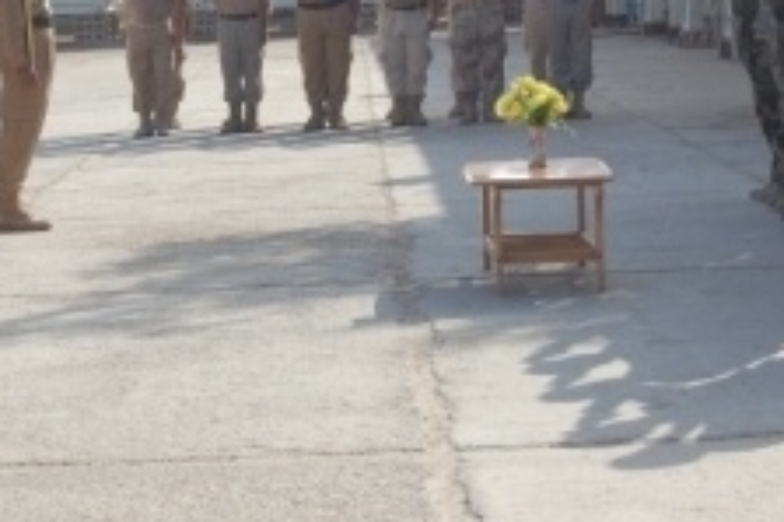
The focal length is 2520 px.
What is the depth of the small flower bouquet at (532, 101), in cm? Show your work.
Endpoints: (495, 103), (569, 103)
Actual span ≈ 33.3 cm
Span in pixels = 569 - 495 = 74 px
Distance = focal length * actual span / span in pixels = 2520 * 33.3 / 74 = 1134.0 cm
